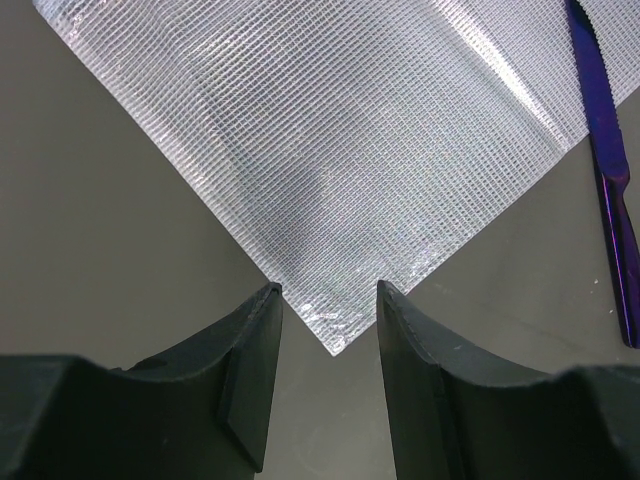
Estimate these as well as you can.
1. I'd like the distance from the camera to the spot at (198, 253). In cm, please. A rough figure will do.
21 centimeters.
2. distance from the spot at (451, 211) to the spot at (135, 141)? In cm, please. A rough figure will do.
17 centimeters.
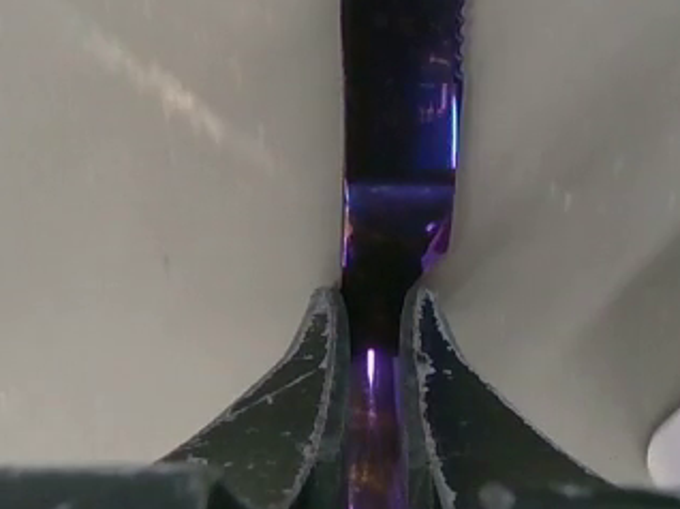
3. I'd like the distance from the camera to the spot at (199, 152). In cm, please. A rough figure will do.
14 centimeters.
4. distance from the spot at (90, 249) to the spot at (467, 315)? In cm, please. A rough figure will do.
7 centimeters.
